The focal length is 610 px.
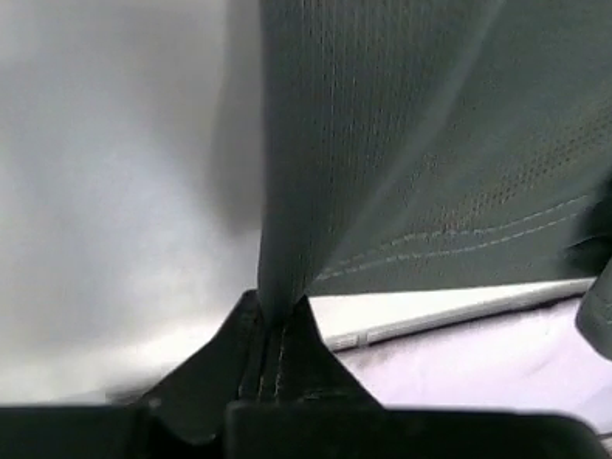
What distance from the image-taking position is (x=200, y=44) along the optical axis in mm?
96

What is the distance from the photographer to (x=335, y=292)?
0.17 meters

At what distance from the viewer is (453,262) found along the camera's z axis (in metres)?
0.17

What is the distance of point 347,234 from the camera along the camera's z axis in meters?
0.14

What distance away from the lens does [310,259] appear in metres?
0.14

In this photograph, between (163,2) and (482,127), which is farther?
(482,127)

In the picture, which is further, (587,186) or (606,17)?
(587,186)

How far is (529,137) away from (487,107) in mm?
16

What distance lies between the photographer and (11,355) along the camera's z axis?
0.535ft

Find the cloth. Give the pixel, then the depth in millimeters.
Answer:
(434, 59), 103 millimeters

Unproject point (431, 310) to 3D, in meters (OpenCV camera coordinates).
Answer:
(0.043, 0.028, 0.211)

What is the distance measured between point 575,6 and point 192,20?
65 mm

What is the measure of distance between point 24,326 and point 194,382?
0.08 meters

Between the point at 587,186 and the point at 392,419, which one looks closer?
the point at 392,419

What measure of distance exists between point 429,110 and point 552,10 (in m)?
0.03

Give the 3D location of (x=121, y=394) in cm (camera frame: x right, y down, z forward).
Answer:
(-6.2, 5.6, 20.4)

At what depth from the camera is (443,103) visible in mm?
113

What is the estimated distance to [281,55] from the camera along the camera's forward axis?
0.10m
